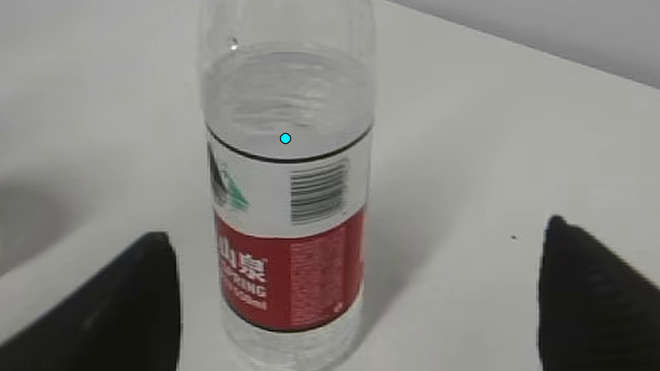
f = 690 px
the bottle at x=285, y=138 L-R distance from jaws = 0.022 metres to the left
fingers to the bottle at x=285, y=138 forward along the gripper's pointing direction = 0.104 metres
